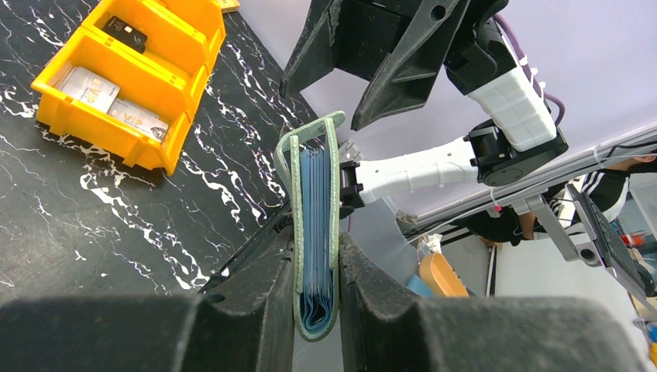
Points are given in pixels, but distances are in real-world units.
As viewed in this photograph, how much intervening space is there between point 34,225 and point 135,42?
320mm

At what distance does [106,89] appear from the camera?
1.548 ft

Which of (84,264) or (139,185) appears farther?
(139,185)

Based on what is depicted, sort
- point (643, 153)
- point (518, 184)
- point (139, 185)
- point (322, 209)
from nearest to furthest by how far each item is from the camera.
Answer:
1. point (322, 209)
2. point (139, 185)
3. point (643, 153)
4. point (518, 184)

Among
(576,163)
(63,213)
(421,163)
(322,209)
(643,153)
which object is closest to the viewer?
(322,209)

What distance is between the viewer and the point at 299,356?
542 mm

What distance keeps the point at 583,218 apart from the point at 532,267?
2.582 metres

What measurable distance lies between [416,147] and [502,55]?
1.677ft

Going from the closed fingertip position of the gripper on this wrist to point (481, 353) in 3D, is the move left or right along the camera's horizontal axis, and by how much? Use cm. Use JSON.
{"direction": "right", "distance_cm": 1.7}

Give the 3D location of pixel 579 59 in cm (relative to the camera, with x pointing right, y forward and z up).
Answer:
(46.9, 60.4, 23.7)

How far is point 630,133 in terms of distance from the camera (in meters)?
0.621

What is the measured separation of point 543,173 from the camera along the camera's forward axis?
712 millimetres

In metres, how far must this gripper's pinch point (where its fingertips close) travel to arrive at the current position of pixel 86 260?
0.380

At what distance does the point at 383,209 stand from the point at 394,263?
145 mm

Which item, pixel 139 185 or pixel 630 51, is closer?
pixel 139 185

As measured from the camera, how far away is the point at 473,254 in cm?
282.5

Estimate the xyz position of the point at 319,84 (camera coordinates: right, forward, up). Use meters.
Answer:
(-0.007, 0.833, 0.259)

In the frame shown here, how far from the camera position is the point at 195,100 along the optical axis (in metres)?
0.554

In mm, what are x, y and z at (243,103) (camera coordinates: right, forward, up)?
(-162, 687, 176)

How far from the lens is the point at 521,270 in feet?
9.280

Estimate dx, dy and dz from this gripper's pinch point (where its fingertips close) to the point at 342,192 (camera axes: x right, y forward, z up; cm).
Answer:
(3.7, 42.1, 1.2)

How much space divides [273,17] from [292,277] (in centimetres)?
83.9

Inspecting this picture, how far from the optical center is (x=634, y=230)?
2.937 meters

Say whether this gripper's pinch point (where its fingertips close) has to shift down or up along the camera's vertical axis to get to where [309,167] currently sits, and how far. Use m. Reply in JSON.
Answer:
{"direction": "up", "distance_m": 0.025}

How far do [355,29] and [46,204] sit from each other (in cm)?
40.4

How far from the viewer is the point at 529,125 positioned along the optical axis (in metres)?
0.436

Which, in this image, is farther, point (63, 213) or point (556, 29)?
point (556, 29)
